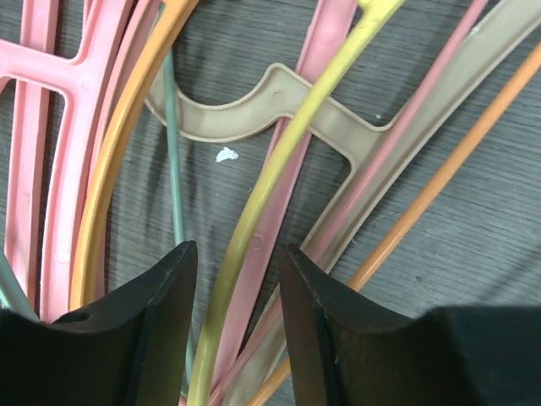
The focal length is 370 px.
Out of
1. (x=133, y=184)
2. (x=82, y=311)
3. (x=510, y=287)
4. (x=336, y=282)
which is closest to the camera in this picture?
(x=82, y=311)

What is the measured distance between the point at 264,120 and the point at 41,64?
0.373ft

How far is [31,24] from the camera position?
0.173m

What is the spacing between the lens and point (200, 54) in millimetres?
166

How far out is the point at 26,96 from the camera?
17.2 cm

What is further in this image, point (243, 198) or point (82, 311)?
point (243, 198)

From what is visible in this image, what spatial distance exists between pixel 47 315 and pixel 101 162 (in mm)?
95

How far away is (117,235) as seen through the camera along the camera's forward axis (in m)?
0.181

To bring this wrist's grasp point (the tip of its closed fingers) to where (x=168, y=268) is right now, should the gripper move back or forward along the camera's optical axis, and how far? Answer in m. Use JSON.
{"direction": "back", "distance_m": 0.040}

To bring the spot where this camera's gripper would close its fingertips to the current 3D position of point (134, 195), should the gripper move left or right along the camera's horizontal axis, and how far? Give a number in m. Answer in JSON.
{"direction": "left", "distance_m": 0.053}

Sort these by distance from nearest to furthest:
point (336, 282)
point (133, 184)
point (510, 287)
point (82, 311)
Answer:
1. point (82, 311)
2. point (336, 282)
3. point (510, 287)
4. point (133, 184)

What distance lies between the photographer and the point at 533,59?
0.453 ft

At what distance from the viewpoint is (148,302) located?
3.26 inches

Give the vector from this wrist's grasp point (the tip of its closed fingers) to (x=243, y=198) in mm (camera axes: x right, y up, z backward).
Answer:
(2, 22, -19)

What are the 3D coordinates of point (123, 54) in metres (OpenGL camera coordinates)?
(-0.067, 0.068, -0.163)

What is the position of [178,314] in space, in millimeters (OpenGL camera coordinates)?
(-26, -31, -101)

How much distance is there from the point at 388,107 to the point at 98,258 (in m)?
0.139

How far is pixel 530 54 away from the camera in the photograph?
14.0 cm

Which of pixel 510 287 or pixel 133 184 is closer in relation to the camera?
pixel 510 287

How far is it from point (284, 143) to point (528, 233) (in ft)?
0.330

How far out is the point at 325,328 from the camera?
71 mm

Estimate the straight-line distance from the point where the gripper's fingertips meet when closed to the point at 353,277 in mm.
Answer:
52

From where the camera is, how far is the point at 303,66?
0.156 metres

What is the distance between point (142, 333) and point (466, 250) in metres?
0.132

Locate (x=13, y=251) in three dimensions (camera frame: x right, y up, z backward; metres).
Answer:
(-0.137, -0.026, -0.184)

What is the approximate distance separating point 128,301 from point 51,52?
0.154 meters

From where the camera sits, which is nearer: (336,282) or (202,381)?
(336,282)
